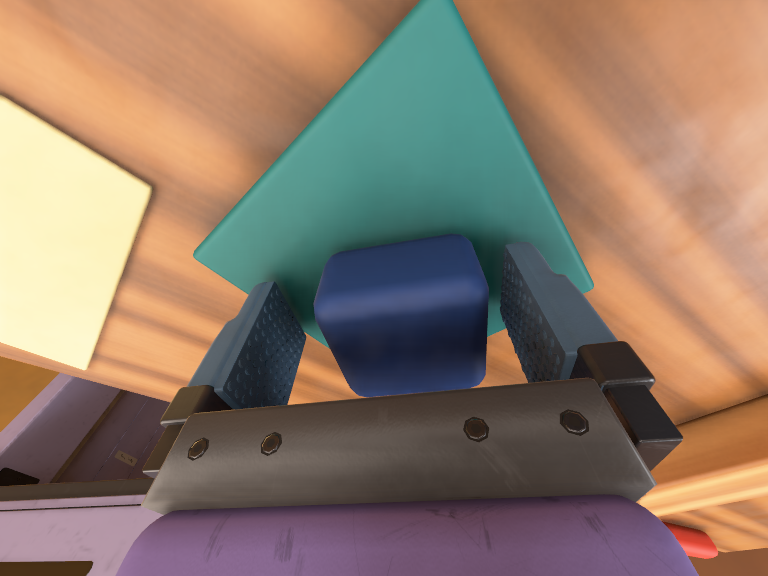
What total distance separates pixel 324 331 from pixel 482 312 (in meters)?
0.053

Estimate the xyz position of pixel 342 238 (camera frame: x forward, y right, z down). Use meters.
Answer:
(0.119, -0.017, -0.020)

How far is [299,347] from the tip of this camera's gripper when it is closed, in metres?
0.050

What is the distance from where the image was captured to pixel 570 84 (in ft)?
0.325

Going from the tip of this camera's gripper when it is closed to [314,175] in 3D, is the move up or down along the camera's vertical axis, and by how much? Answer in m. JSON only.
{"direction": "up", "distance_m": 0.043}

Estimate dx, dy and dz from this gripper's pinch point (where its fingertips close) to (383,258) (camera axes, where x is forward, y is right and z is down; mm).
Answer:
(-25, -4, -15)

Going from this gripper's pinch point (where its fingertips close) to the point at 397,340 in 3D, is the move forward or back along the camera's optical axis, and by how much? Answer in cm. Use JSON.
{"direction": "back", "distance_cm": 3.0}

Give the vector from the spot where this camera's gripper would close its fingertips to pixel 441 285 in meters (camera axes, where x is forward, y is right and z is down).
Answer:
(-0.041, 0.014, -0.005)

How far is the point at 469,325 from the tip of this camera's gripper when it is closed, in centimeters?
4.4

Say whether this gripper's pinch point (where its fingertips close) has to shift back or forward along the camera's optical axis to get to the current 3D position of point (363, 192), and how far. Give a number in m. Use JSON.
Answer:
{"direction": "back", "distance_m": 0.025}

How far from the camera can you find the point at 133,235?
0.452 feet

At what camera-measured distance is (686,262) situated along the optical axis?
14.5cm

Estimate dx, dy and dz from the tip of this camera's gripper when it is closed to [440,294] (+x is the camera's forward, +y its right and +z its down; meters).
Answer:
(-0.041, 0.014, -0.002)

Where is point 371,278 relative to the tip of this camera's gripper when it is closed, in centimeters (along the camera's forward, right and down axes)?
(-3.3, -0.8, -0.7)

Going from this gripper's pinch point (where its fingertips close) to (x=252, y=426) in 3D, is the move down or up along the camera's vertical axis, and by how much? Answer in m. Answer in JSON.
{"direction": "down", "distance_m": 0.028}

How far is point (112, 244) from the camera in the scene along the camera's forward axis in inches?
5.54

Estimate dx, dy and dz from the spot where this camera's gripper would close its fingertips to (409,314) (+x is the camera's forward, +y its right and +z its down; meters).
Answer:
(-0.038, 0.005, 0.004)

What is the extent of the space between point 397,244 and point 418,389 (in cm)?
6.0

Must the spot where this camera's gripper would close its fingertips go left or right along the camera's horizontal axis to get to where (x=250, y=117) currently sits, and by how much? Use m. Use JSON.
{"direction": "left", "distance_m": 0.052}

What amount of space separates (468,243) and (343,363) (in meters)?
0.065
